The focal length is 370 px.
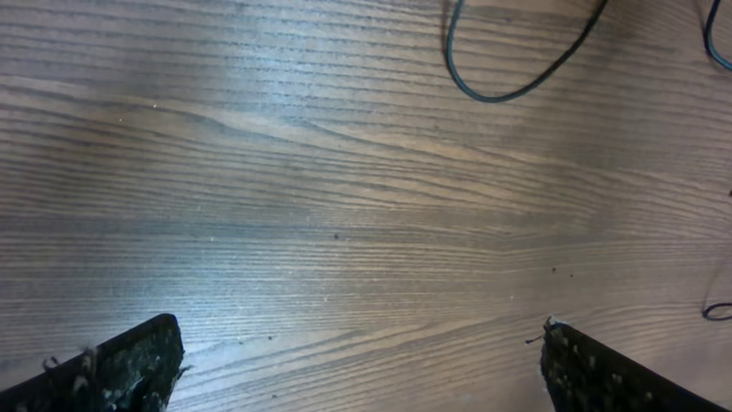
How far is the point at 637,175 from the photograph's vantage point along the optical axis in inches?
15.31

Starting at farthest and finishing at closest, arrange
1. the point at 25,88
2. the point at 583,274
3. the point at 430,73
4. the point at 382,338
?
1. the point at 583,274
2. the point at 382,338
3. the point at 430,73
4. the point at 25,88

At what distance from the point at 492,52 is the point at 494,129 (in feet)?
0.196

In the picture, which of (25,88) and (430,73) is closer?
(25,88)

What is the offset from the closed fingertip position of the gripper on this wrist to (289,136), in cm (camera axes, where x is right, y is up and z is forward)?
(-5.0, 8.0, 14.9)

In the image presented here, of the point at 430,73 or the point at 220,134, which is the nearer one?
the point at 220,134

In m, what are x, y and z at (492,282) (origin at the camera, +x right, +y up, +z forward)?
(0.119, -0.072, 0.354)

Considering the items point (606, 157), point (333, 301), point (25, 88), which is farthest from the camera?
point (606, 157)

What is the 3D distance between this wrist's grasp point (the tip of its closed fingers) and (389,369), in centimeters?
26.8

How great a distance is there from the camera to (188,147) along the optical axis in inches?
8.79

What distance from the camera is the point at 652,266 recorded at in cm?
45.0

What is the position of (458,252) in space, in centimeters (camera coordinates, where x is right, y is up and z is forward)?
(8.0, -4.0, 32.7)

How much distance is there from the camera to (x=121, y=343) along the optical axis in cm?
7.4

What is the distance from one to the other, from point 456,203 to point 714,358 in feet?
1.992

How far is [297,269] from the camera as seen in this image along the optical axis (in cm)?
27.4

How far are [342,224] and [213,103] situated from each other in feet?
0.391

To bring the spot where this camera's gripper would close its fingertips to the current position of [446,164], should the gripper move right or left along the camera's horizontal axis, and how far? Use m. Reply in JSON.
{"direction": "right", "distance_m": 0.064}

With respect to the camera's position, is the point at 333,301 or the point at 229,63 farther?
the point at 333,301

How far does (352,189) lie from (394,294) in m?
0.102

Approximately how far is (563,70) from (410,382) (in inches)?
12.29

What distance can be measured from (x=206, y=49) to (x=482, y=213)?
24.3cm

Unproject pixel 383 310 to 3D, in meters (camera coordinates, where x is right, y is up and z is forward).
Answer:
(0.014, -0.088, 0.315)

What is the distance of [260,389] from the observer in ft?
0.960

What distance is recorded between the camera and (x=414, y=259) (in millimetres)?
311

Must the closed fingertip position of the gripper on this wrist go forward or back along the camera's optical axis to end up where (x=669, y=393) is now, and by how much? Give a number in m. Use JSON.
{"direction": "back", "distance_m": 0.034}

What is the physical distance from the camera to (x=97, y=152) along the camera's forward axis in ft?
0.678

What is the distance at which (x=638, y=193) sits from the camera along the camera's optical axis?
1.308ft
